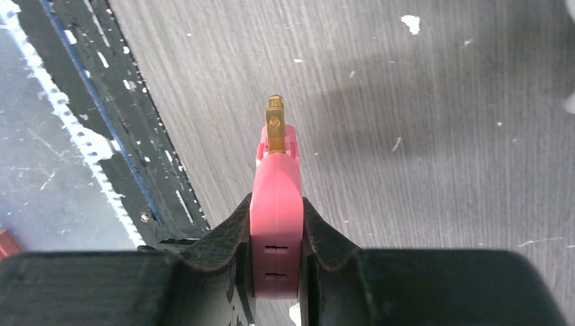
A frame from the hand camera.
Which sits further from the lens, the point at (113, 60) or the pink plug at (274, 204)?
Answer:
The point at (113, 60)
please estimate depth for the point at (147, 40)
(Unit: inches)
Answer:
About 8.2 inches
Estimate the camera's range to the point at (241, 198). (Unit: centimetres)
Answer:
About 24.6 centimetres
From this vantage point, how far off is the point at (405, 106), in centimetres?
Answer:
About 16.2 centimetres
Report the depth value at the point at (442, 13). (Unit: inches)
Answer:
About 5.4 inches
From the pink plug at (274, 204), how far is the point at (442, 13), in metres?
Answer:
About 0.123 metres
